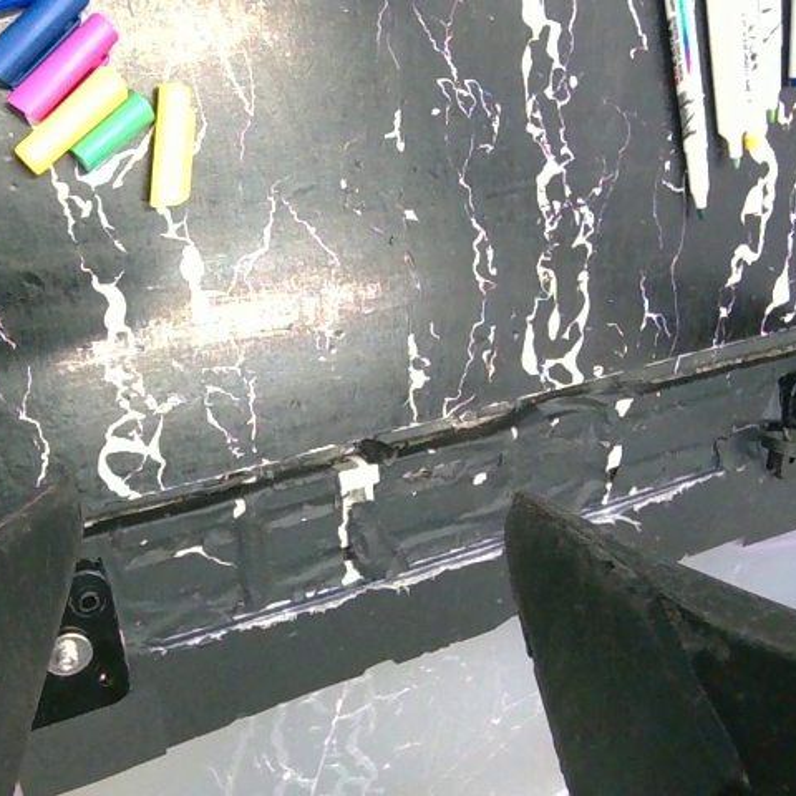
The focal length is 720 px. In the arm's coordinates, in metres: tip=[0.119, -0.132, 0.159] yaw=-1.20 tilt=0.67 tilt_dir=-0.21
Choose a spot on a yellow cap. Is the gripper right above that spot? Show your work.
Yellow cap: at (98, 95)
Spot straight below the gripper: (145, 341)
Gap right in the image ≈ -0.011 m
Gap up in the image ≈ 0.087 m
Image right, in the arm's axes = (cos(yaw), sin(yaw)) = (cos(-1.20), sin(-1.20)) = (0.362, -0.932)
Image up, in the arm's axes = (-sin(yaw), cos(yaw)) = (0.932, 0.362)
Move = gap right × image right + gap up × image up = -0.011 × (0.362, -0.932) + 0.087 × (0.932, 0.362) = (0.077, 0.042) m
Goal = tip + move = (0.119, -0.132) + (0.077, 0.042) = (0.196, -0.090) m
Length of the move = √(0.077² + 0.042²) = 0.088 m
Lined up (within 0.02 m)? 0.088 ≥ 0.02, so no
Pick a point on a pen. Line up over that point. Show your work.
Pen: at (695, 150)
Spot straight below the gripper: (145, 341)
Gap right in the image ≈ 0.271 m
Gap up in the image ≈ 0.071 m
Image right, in the arm's axes = (cos(yaw), sin(yaw)) = (cos(-1.20), sin(-1.20)) = (0.362, -0.932)
Image up, in the arm's axes = (-sin(yaw), cos(yaw)) = (0.932, 0.362)
Move = gap right × image right + gap up × image up = 0.271 × (0.362, -0.932) + 0.071 × (0.932, 0.362) = (0.164, -0.227) m
Goal = tip + move = (0.119, -0.132) + (0.164, -0.227) = (0.283, -0.359) m
Length of the move = √(0.164² + (-0.227)²) = 0.280 m
Lined up before moving (within 0.02 m)? 0.280 ≥ 0.02, so no
